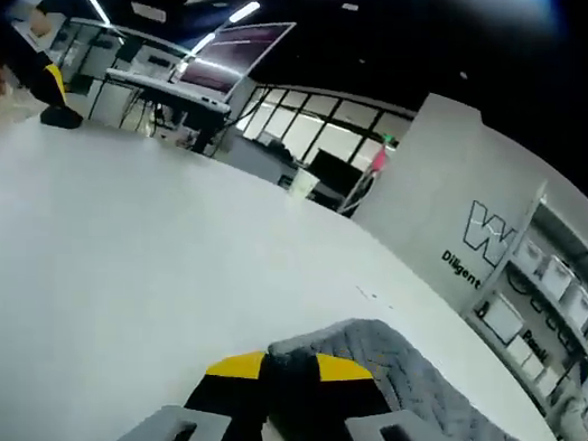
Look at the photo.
Is pixel (404, 212) nearer than 5.9 m to the camera or not?
[1] Yes [2] No
=> 1
What depth does the camera see pixel (381, 343) at?
[1] 0.16 m [2] 0.09 m [3] 0.28 m [4] 0.49 m
=> 1
Need depth of pixel (90, 200) from the camera.
[1] 0.66 m [2] 0.32 m [3] 0.15 m
=> 3
Give the 3D distance separating pixel (330, 312) and pixel (448, 250).
[1] 1.22 m [2] 0.60 m [3] 4.94 m [4] 2.45 m
=> 4
I'd like the distance from the camera to pixel (448, 250).
[1] 1.31 m [2] 3.34 m [3] 0.82 m [4] 2.09 m
=> 4
How far do you reckon pixel (381, 343) is from pixel (475, 265)?
[1] 9.65 m [2] 1.24 m [3] 2.46 m [4] 4.87 m
=> 3
